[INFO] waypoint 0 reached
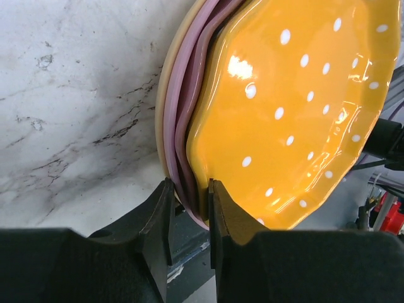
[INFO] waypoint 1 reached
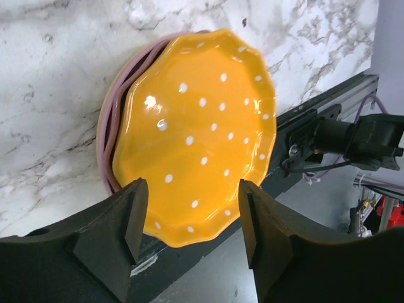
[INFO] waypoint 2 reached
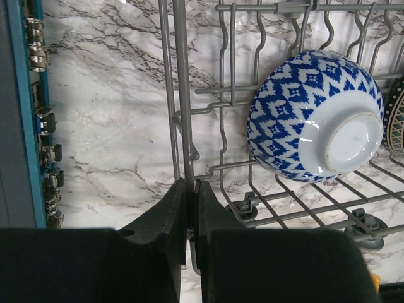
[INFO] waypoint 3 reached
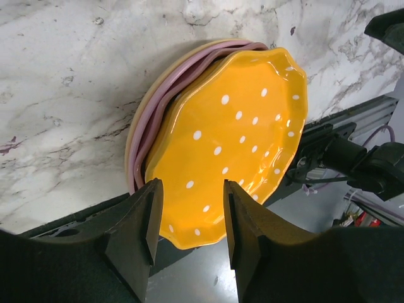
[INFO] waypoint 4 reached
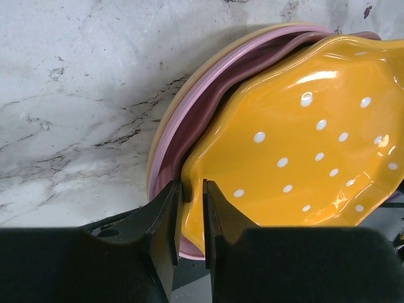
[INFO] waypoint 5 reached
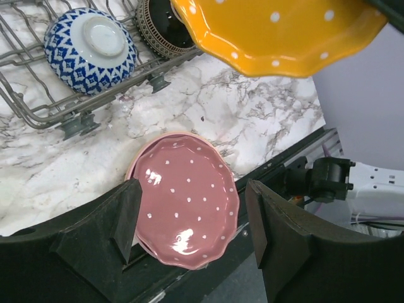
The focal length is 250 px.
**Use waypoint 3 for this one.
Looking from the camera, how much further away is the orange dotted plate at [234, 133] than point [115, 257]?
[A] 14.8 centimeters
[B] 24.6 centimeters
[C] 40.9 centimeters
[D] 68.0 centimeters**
A

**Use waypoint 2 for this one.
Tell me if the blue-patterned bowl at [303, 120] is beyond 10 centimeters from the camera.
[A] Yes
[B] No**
A

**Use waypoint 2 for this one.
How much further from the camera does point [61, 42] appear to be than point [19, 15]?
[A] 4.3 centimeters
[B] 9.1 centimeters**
A

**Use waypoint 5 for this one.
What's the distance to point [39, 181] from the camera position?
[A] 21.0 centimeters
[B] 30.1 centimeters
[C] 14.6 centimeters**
B

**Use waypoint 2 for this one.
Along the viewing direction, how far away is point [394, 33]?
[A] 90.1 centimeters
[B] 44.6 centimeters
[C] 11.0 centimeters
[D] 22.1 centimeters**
D

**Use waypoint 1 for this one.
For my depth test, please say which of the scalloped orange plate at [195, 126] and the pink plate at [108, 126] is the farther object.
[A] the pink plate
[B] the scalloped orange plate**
B

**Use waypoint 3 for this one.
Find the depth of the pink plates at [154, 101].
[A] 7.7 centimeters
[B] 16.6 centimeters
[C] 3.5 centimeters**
B

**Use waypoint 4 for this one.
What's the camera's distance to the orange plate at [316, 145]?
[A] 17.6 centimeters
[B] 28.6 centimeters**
A

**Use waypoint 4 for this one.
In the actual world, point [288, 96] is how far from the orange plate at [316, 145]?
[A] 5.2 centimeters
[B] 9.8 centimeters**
A

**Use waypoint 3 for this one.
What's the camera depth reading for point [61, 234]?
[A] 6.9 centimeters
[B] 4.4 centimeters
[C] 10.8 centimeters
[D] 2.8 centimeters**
A

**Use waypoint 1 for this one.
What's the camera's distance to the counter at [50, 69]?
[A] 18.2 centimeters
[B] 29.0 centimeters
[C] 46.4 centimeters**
A

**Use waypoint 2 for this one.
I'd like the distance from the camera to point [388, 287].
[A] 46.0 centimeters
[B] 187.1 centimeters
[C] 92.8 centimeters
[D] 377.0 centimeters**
A

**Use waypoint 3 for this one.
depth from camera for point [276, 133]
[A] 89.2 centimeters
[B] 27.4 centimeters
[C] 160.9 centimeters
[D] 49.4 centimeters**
B

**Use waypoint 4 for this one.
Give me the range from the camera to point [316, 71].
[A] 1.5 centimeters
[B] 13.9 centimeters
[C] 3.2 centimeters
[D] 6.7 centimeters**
B

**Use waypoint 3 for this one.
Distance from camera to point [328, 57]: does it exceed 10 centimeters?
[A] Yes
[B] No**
A

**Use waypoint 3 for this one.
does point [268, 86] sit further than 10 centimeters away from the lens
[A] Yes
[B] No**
A

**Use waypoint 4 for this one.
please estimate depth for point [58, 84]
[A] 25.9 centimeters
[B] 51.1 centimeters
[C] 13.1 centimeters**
C

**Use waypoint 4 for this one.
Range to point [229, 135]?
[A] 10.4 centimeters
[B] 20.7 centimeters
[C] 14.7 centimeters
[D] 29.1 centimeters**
C

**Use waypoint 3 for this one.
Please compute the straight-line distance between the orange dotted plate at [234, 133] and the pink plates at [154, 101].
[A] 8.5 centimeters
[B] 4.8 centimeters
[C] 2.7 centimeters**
A

